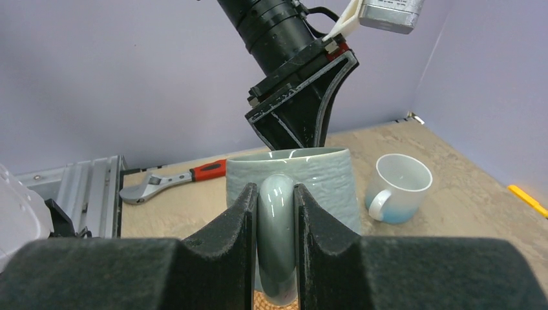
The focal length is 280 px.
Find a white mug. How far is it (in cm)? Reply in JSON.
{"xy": [404, 195], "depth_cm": 41.6}
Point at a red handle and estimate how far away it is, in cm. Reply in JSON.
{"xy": [210, 171], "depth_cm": 52.6}
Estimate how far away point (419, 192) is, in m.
0.412
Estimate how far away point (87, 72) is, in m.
0.451
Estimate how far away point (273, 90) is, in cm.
23.7
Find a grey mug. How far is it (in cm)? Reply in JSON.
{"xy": [316, 167], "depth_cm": 16.8}
